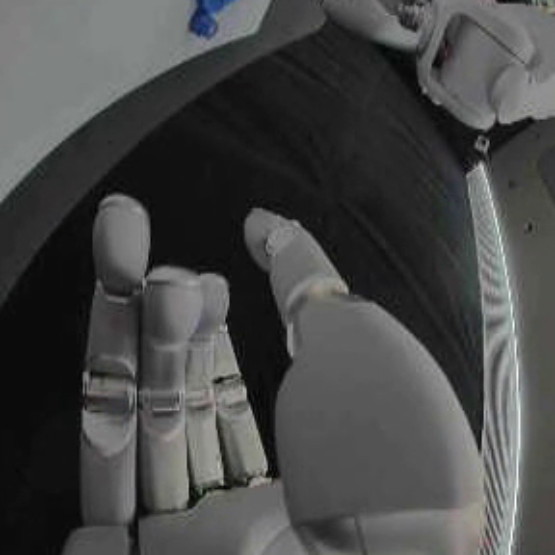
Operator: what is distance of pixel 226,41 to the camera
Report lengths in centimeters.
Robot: 26.8
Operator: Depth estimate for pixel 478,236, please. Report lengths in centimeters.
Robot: 187.9
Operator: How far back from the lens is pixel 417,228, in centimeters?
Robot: 122.1
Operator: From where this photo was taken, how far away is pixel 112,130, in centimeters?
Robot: 20.0
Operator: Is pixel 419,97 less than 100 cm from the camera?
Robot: No
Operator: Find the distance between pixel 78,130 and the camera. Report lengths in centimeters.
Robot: 15.9
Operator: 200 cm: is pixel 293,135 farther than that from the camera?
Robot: No
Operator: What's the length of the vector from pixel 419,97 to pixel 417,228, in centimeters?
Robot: 191.4
